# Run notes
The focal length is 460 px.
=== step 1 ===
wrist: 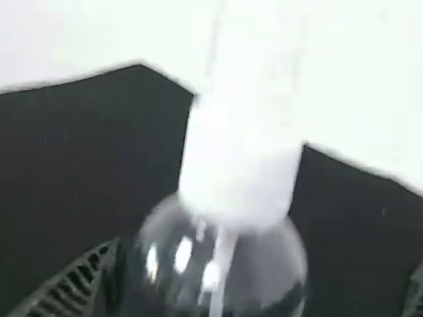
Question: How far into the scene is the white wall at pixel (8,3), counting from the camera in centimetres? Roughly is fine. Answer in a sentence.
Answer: I'd estimate 56 cm.

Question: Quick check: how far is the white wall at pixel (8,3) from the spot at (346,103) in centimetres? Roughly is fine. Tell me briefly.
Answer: Close to 43 cm.

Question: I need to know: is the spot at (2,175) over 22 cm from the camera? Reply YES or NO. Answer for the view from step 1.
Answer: YES

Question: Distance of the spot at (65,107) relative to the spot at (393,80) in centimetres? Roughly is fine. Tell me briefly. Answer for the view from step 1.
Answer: Roughly 26 cm.

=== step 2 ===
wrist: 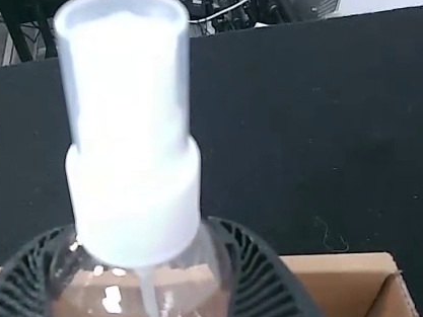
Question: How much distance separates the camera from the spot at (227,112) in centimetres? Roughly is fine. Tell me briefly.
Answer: 29 cm.

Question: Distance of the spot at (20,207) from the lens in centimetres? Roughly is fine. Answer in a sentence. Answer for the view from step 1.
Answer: That's 27 cm.

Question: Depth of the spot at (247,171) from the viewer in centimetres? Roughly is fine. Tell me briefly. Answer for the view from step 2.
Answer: Approximately 26 cm.

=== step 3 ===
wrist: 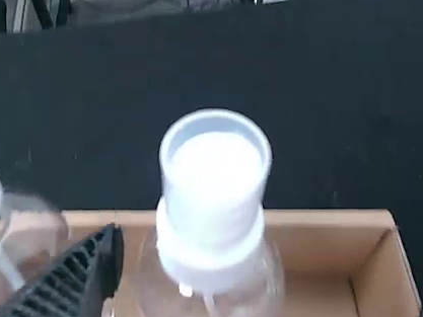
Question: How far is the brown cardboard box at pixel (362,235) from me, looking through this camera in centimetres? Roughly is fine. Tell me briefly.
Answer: Close to 20 cm.

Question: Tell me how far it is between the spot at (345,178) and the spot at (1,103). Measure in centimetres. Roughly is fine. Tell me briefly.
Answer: Looks like 22 cm.

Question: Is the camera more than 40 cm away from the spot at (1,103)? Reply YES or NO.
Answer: NO

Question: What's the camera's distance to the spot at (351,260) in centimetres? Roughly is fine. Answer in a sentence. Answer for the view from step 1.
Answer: Its depth is about 26 cm.

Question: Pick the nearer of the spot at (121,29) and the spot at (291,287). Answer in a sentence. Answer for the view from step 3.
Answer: The spot at (291,287) is in front.

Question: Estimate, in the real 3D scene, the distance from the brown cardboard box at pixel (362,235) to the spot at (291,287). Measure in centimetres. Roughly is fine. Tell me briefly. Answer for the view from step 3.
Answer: approx 5 cm

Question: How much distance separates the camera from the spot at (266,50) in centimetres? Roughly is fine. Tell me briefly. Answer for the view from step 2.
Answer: 32 cm, roughly.

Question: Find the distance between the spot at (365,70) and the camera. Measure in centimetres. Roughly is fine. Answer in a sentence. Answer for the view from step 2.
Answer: It's 30 cm away.

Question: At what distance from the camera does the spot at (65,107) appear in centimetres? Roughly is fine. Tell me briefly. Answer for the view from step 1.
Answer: Looks like 38 cm.

